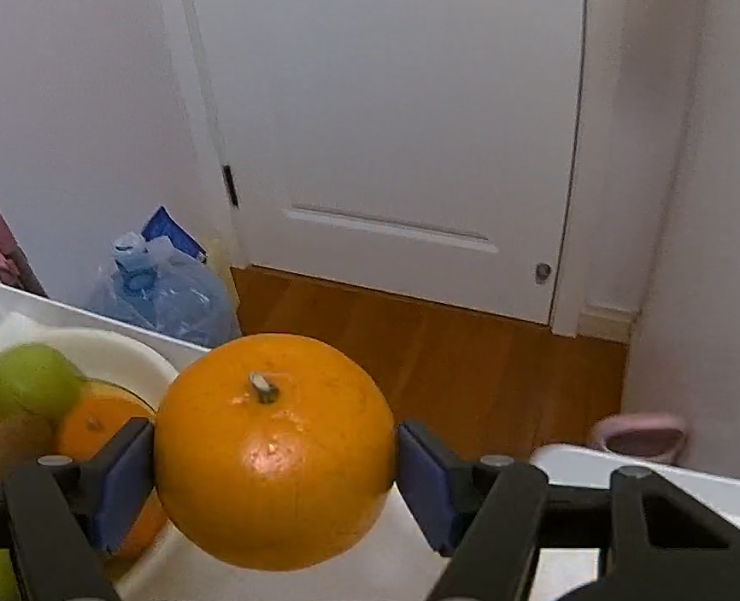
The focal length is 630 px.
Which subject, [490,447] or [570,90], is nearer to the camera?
[570,90]

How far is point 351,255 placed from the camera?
4.836ft

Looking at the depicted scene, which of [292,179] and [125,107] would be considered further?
[292,179]

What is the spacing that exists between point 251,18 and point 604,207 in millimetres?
763

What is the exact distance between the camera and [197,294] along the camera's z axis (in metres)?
0.986

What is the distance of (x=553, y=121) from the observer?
107.6 centimetres

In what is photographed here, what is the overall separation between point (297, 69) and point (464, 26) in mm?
347

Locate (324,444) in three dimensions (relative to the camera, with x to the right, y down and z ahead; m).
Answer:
(-0.008, 0.027, 0.116)

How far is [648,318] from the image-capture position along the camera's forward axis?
3.757 ft

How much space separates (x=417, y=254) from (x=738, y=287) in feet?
2.915

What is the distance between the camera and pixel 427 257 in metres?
1.396

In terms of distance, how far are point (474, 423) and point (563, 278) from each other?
0.351m

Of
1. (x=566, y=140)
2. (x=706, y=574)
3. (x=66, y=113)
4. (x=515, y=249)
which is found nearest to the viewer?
(x=706, y=574)

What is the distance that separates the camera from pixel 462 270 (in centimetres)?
138.7

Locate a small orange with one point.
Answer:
(101, 426)

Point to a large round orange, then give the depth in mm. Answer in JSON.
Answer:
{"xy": [273, 452], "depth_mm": 113}

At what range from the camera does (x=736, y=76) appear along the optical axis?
2.052ft

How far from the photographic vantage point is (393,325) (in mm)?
1446

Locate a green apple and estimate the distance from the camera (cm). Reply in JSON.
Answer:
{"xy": [32, 383], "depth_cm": 30.4}

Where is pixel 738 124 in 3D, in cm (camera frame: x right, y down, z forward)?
(42.3, -19.0, 61.4)
